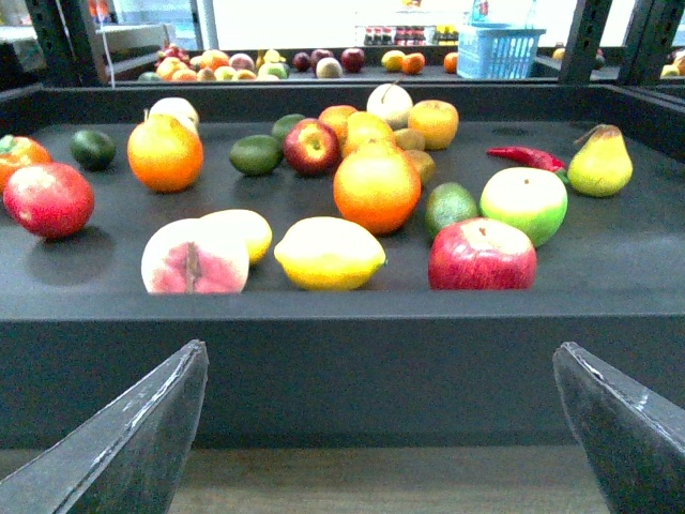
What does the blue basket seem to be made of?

Plastic

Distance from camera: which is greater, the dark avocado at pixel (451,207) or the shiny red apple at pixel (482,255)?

The dark avocado.

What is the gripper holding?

The gripper isn't holding anything.

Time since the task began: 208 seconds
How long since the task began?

208 seconds

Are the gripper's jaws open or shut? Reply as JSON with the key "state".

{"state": "open"}

